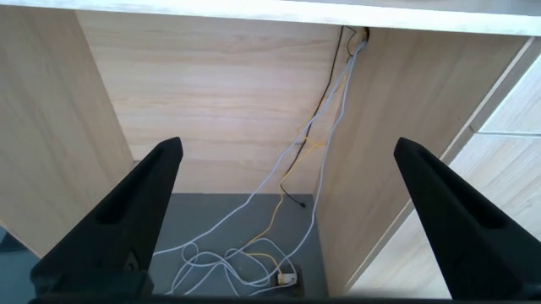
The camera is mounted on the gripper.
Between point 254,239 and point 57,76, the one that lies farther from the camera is point 254,239.
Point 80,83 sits 72.9 cm from the camera.
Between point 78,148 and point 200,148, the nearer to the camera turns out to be point 78,148.
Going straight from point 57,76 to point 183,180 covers 61.0 cm.
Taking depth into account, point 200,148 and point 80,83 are 42.3 cm apart.
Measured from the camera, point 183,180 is 117.1 cm away.
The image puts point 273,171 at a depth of 114.1 cm.
